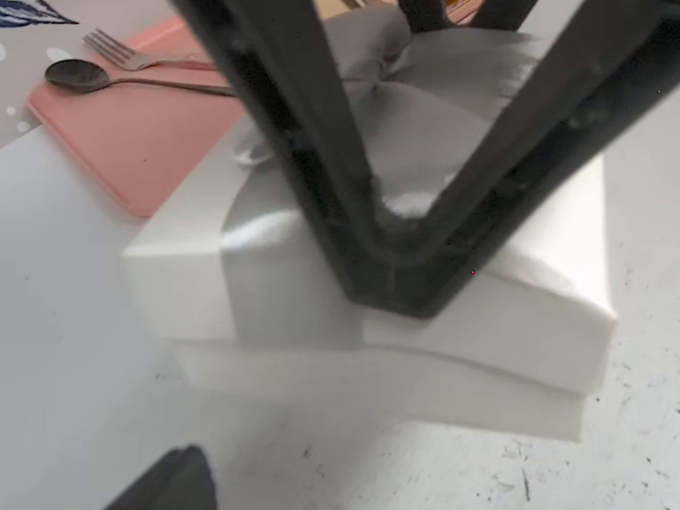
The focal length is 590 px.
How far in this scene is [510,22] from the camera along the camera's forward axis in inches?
4.79

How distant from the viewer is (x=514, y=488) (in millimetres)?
247

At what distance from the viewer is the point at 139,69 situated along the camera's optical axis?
581 millimetres

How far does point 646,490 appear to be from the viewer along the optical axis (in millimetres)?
228

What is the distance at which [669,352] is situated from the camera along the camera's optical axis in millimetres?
256

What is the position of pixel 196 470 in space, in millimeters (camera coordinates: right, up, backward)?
(-20, -30, -107)

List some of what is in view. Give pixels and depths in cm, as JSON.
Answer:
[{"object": "jewelry box", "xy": [186, 275], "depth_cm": 10.1}]

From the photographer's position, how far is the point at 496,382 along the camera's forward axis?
99mm

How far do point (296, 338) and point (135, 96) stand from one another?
497 mm

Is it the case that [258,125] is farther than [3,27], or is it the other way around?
[3,27]

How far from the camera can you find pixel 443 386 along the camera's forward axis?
0.104 meters

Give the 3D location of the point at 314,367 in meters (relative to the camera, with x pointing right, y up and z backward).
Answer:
(-0.003, -0.017, -0.109)

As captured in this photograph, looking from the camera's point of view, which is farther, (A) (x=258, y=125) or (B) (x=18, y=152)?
(B) (x=18, y=152)

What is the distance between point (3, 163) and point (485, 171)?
0.550 m

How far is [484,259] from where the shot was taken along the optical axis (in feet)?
0.255

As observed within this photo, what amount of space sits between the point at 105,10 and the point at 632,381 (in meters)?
0.571

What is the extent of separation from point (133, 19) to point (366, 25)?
58.1 cm
